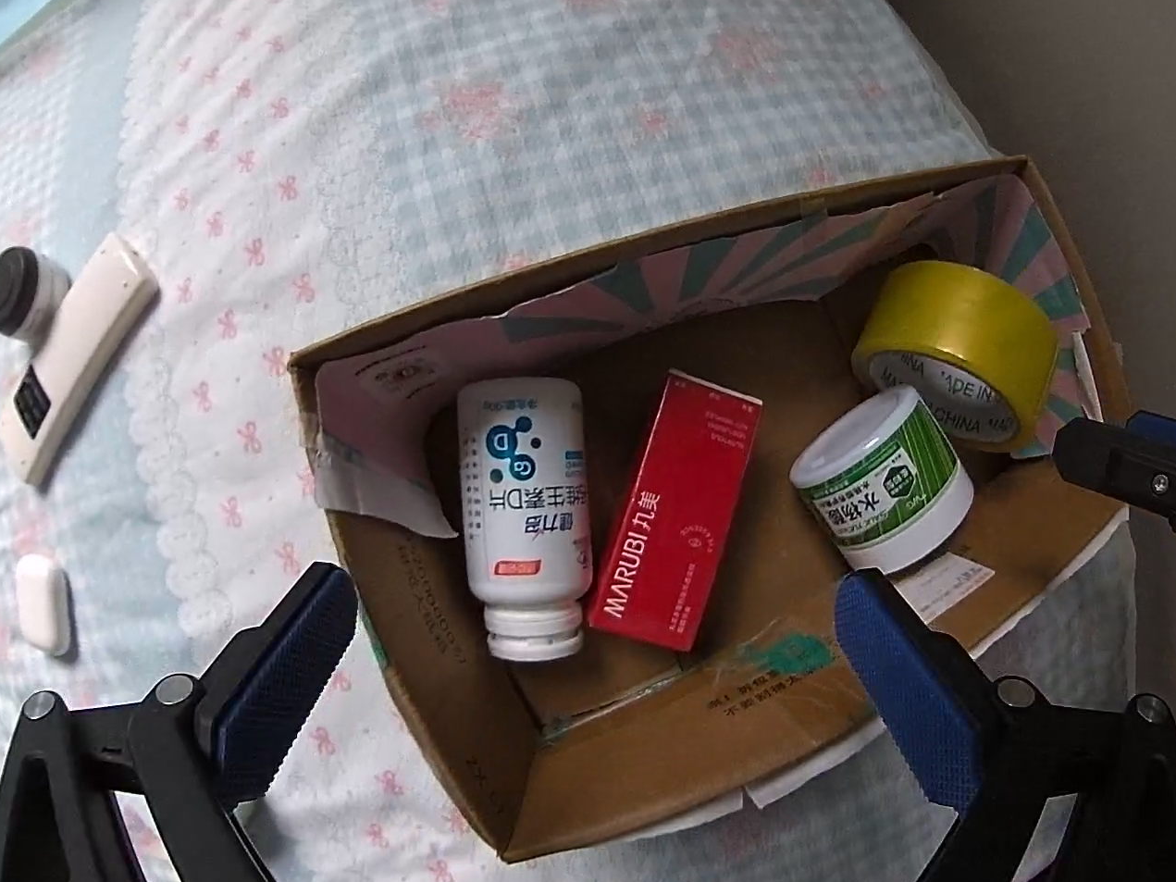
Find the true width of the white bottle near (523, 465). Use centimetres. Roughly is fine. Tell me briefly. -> Somewhere near 5 cm.
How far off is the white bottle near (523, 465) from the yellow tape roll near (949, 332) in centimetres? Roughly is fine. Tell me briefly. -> About 17 cm, straight-line.
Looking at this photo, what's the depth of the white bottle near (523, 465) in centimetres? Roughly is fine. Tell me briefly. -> 20 cm, roughly.
